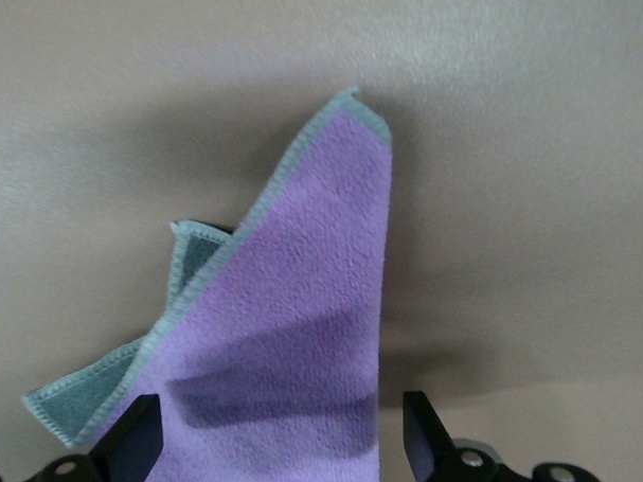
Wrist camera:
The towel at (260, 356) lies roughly 3 centimetres from the fingertips.
